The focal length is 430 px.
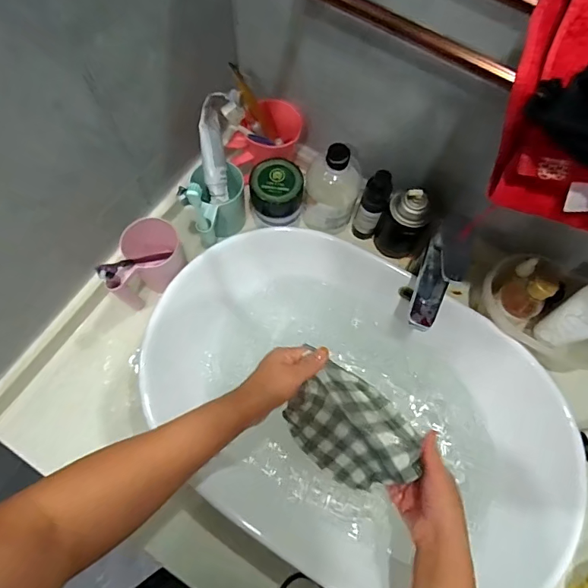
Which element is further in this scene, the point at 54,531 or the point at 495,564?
the point at 495,564

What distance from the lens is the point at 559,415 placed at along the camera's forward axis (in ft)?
1.808

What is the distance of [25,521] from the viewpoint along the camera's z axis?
0.299 meters

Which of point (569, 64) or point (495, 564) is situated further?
point (495, 564)

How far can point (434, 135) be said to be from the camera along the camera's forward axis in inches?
22.60

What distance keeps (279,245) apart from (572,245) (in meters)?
0.401

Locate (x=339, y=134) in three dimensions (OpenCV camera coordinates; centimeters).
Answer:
(7.0, -24.7, 66.3)

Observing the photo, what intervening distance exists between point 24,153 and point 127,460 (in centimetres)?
30.1

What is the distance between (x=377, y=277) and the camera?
2.116 ft

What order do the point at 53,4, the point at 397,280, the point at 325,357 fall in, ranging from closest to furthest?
the point at 53,4 → the point at 325,357 → the point at 397,280

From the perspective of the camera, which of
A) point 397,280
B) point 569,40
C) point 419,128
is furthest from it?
point 397,280

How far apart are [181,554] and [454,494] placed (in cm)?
33.7

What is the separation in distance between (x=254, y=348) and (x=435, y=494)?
1.009 feet

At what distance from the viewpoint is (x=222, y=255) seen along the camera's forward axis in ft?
2.010

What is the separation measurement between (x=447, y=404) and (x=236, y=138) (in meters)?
0.500

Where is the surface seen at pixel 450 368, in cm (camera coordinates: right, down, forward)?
(23.3, 11.1, 63.9)

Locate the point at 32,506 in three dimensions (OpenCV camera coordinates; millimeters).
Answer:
(-188, 152, 308)

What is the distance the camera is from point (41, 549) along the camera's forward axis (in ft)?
0.969

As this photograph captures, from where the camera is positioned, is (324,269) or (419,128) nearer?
(419,128)

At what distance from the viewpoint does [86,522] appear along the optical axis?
0.330 meters

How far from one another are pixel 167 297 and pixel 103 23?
12.35 inches

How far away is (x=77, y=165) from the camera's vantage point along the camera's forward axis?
0.475 metres

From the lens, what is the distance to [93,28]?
1.308 feet
